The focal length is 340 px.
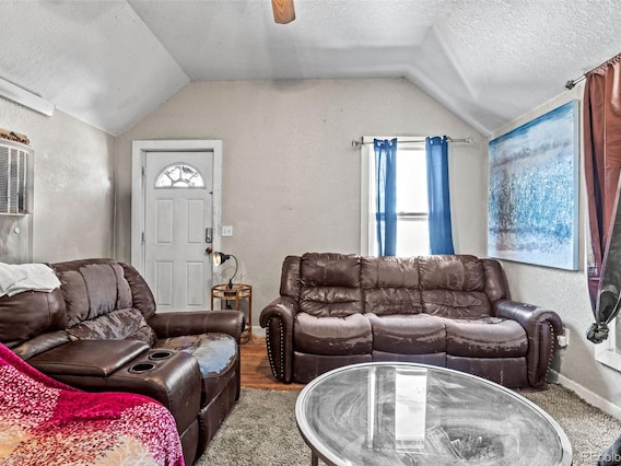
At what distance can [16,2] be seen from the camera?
2031mm

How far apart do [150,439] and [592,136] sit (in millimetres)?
2947

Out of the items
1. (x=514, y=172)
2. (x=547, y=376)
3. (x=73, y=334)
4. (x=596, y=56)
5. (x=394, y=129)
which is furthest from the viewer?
(x=394, y=129)

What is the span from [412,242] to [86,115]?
3.59 metres

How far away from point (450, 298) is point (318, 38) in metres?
2.65

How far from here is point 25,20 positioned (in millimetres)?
2140

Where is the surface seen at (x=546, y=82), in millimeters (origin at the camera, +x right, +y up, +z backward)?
(1810, 1157, -2656)

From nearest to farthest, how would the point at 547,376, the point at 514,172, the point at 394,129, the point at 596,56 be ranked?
1. the point at 596,56
2. the point at 547,376
3. the point at 514,172
4. the point at 394,129

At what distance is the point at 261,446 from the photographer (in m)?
1.81

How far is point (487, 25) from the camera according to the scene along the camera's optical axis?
2.48 metres

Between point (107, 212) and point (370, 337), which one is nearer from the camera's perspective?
point (370, 337)

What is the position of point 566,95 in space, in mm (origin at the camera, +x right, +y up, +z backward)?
(1937, 1038, -2616)

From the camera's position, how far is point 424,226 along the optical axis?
3.82m

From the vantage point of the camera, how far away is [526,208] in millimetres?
3028

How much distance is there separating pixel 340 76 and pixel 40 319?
3437 mm

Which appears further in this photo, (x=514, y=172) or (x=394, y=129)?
(x=394, y=129)

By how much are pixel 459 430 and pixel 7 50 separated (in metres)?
3.41

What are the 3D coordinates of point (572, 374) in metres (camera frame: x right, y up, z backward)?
(1.92, -1.04, -2.54)

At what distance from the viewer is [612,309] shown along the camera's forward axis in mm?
2040

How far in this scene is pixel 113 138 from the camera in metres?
3.84

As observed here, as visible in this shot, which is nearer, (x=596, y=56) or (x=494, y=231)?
(x=596, y=56)

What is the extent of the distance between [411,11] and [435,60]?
2.17 ft

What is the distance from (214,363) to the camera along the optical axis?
1.88 meters
